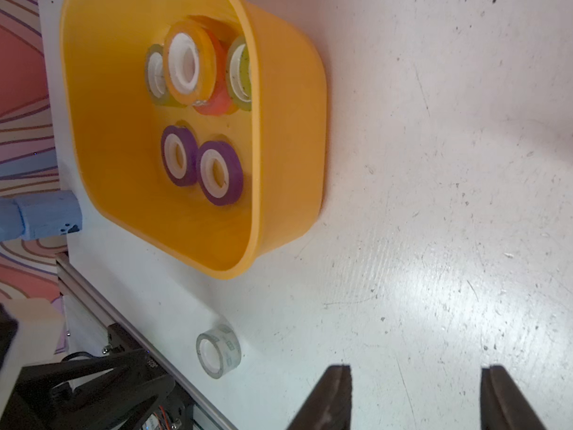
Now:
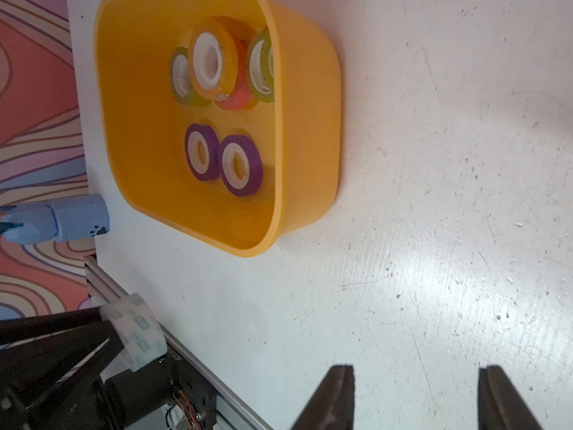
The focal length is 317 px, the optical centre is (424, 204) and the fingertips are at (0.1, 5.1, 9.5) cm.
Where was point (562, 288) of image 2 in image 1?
[552, 324]
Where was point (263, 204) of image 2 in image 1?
[243, 215]
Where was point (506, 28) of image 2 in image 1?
[502, 51]
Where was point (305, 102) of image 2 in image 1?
[285, 118]
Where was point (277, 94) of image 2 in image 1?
[254, 105]
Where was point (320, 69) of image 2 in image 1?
[302, 80]
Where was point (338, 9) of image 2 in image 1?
[325, 16]
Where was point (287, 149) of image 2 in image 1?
[265, 162]
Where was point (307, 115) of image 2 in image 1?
[287, 132]
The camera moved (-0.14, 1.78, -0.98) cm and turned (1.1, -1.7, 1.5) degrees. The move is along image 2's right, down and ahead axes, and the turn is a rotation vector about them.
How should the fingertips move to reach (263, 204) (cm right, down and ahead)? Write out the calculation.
Match in image 1: (243, 215)
Lens distortion: small
With the camera's turn undone = (243, 215) rotated by (-1.1, 1.7, -1.5) degrees = (256, 225)
Parallax in y = 225 − 204 = 21 px
Pixels from centre = 225 − 204 = 21 px
Depth = (focal length × move down − pixels from centre × move ahead) ÷ parallax = (317 × 1.78 − 21 × (-0.98)) ÷ 21 = (564.26 − (-20.58)) ÷ 21 = 584.84 ÷ 21 = 27.8 cm
Right of the camera = (x − centre x) × depth ÷ focal length = (263 − 424) × 27.8 ÷ 317 = -14.1 cm
Down from the camera = (y − centre y) × depth ÷ focal length = (204 − 204) × 27.8 ÷ 317 = 0.0 cm
From the fingertips = (right, down, depth) − fingertips = (-14.1, 0.0, 27.8) − (0.1, 5.1, 9.5) = (-14.2, -5.1, 18.3) cm
If I closed now, would that point be between the fingertips? no
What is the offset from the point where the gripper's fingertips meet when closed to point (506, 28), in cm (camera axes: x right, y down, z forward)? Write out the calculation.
Match in image 1: (502, 51)
Lens distortion: small, but non-square pixels can throw off triangulation
Estimated depth ≈ 17.5 cm
Right of the camera ≈ 4.5 cm
Down from the camera ≈ -9.1 cm
From the fingertips = (right, down, depth) − fingertips = (4.5, -9.1, 17.5) − (0.1, 5.1, 9.5) = (4.4, -14.2, 8.0) cm
If I closed now, would that point be between the fingertips? no
